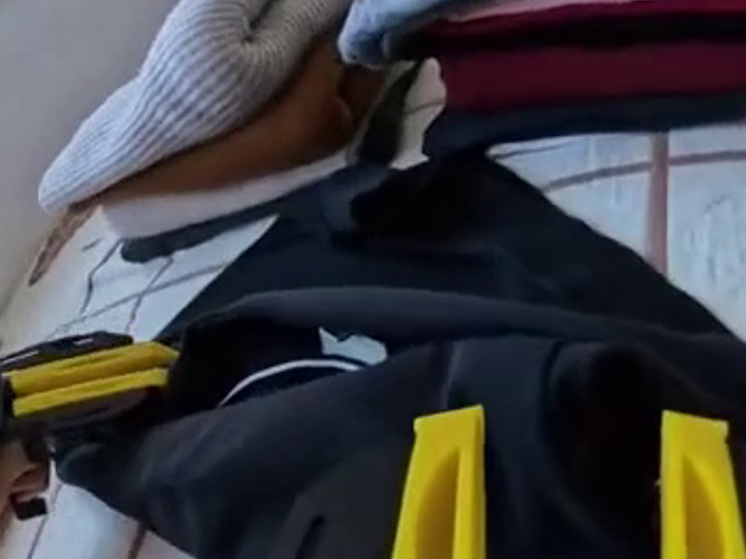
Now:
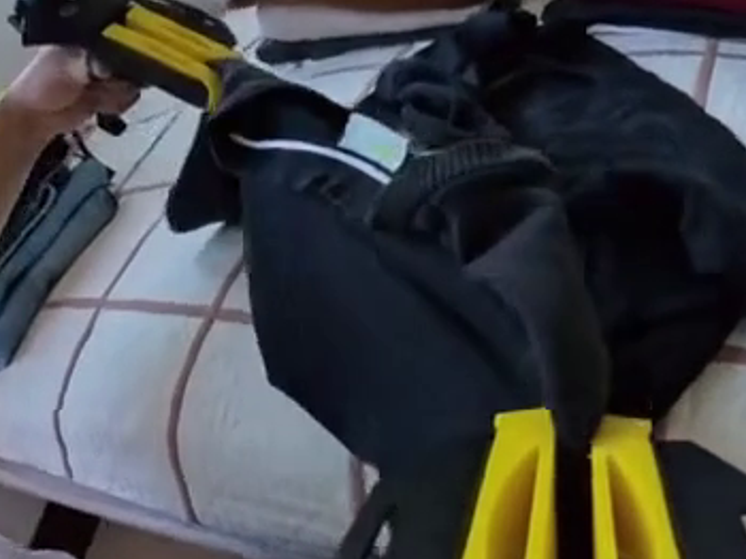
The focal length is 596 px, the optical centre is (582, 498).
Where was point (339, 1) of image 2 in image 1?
[179, 184]
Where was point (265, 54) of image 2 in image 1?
[133, 254]
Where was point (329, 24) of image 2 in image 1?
[180, 211]
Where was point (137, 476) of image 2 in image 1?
out of view
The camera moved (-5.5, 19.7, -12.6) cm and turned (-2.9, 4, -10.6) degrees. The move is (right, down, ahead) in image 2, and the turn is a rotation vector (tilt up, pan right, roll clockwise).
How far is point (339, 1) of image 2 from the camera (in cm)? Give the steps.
Match in image 1: (179, 184)
Lens distortion: too large to triangulate
Depth ~ 50.6 cm
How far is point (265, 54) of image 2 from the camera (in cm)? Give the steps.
Match in image 1: (133, 254)
Lens distortion: too large to triangulate
Depth ~ 58.2 cm
